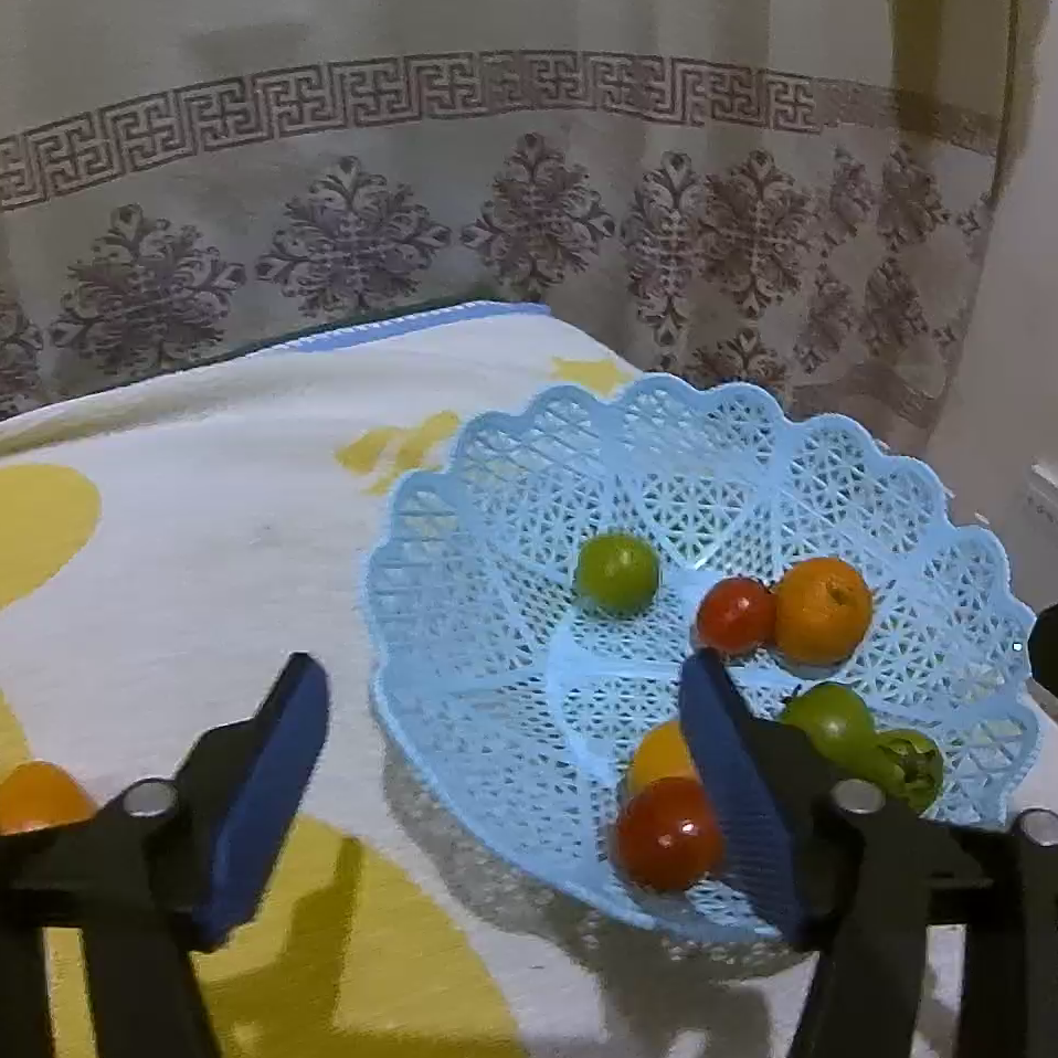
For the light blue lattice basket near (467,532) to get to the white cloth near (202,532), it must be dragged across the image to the left.
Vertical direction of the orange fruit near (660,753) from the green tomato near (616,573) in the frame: down
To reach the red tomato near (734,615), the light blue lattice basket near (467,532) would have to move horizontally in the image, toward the right.
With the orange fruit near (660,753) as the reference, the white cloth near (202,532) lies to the left in the picture.
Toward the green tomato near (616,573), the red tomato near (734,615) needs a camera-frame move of 3.9 cm to the left, 1.4 cm up and 1.2 cm forward.
